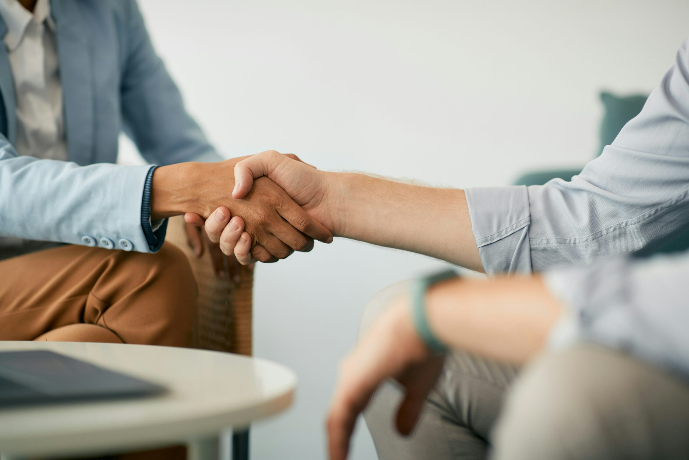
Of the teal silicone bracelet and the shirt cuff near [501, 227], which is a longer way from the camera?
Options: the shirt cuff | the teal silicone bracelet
the shirt cuff

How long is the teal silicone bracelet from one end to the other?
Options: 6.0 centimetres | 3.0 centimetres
6.0 centimetres

